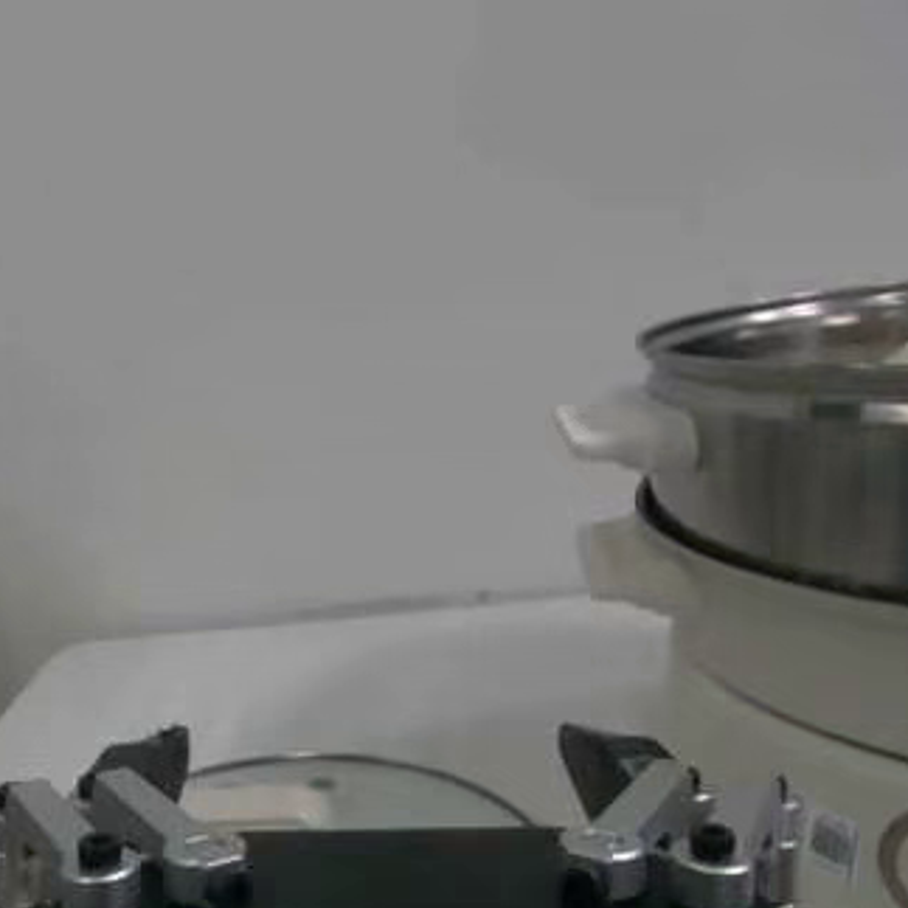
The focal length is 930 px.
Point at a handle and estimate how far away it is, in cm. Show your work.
Pixel: (636, 431)
Edges: (564, 436), (693, 426)
Size in pixels = sqrt((693 - 564)^2 + (436 - 426)^2) = 129 px
True size ≈ 4.7 cm
Depth = focal length * true size / size in pixels = 930 * 4.7 / 129 = 33.9 cm
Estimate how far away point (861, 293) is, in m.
0.47
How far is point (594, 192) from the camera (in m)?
0.63
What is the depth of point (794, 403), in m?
0.29
